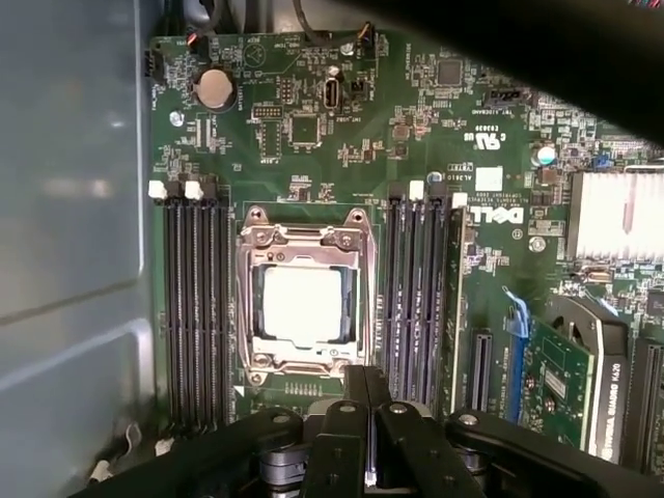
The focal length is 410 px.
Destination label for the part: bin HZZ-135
Query: Report the depth value at pixel (x=267, y=194). Reply in plain English.
Result: Approximately 22.3 cm.
Query: distance camera the metal-framed motherboard socket at (x=302, y=227)
Reply in plain English.
Result: The camera is 21.9 cm from the metal-framed motherboard socket at (x=302, y=227).
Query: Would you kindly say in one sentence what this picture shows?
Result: It shows a robot gripper positioned over the green motherboard of an open computer.
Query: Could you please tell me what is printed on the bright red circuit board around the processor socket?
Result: The board is actually green; it says DELL.
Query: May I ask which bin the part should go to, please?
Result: HZZ-135
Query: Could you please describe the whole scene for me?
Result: The photo looks down into an open computer case holding a green circuit board, with a metal-framed processor socket flanked by rows of dark memory slots. A graphics card and a pale heatsink are on the right, and a bare grey metal panel is on the left. The black jaws of a gripper reach in from the bottom edge.
Query: Let me check the distance from pixel (x=83, y=54) to pixel (x=551, y=161). Reply in plain English.
Result: Just about 22.5 cm.
